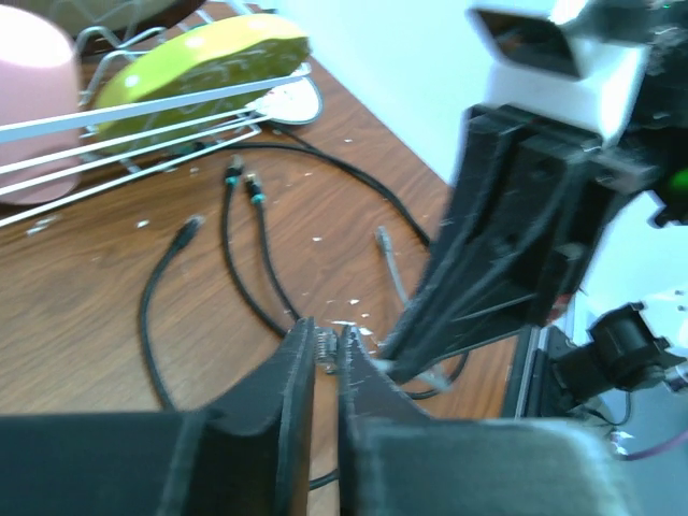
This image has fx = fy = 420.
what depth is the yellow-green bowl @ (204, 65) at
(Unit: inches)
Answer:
10.7
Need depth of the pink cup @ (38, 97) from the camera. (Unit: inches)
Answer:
9.7
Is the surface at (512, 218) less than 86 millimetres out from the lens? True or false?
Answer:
false
